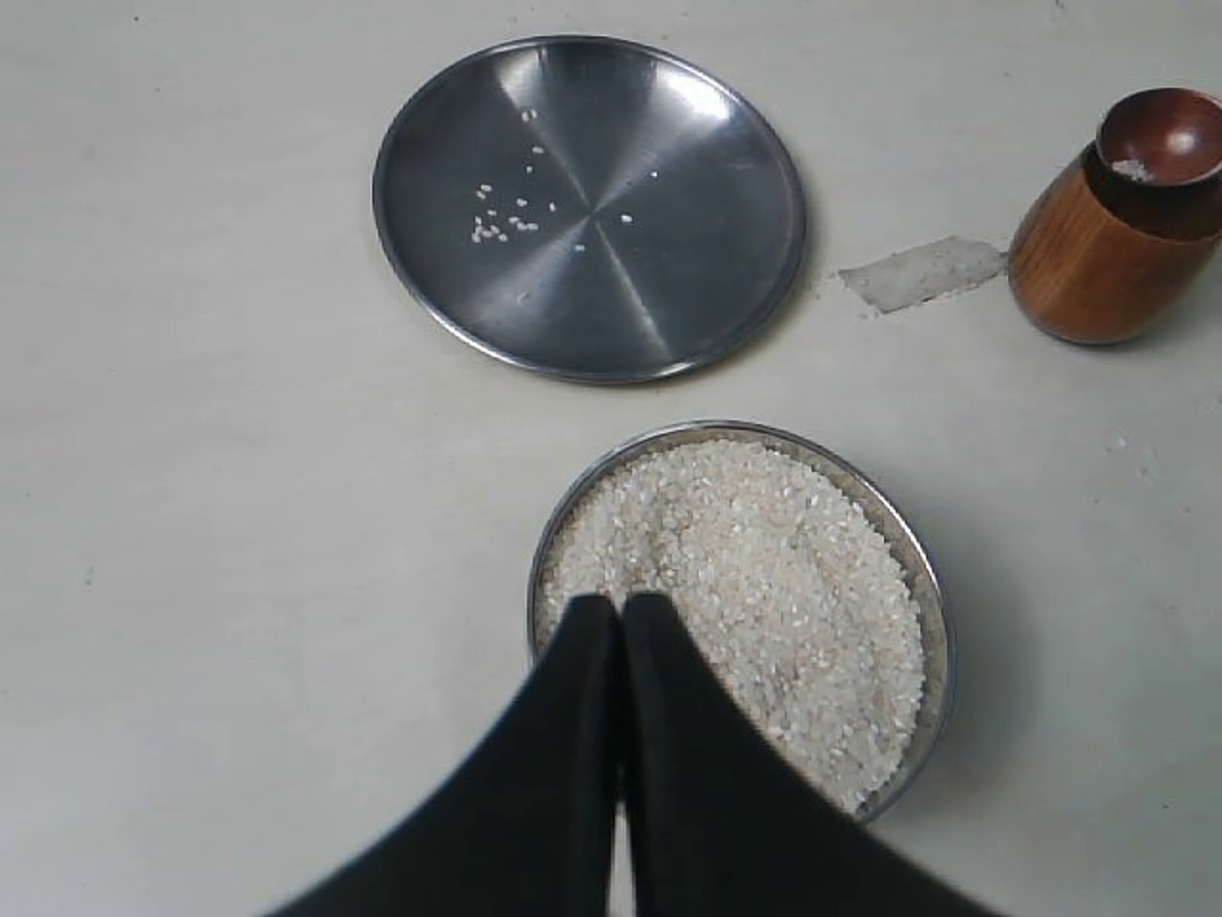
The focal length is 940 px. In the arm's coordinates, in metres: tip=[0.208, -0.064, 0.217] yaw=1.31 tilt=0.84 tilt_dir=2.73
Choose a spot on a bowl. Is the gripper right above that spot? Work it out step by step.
Bowl: pixel (1159, 134)
Where the gripper would land: (498, 810)
Gap right in the picture ≈ 0.258 m
Gap up in the picture ≈ 0.259 m
Picture right, in the arm's axes = (cos(yaw), sin(yaw)) = (cos(1.31), sin(1.31)) = (0.258, 0.966)
Picture up, in the arm's axes = (-sin(yaw), cos(yaw)) = (-0.966, 0.258)
Move = gap right × picture right + gap up × picture up = 0.258 × (0.258, 0.966) + 0.259 × (-0.966, 0.258) = (-0.184, 0.316) m
New position = tip + move = (0.208, -0.064) + (-0.184, 0.316) = (0.024, 0.252) m
Length of the move = √((-0.184)² + 0.316²) = 0.366 m
Lined up (within 0.02 m)? 0.366 ≥ 0.02, so no
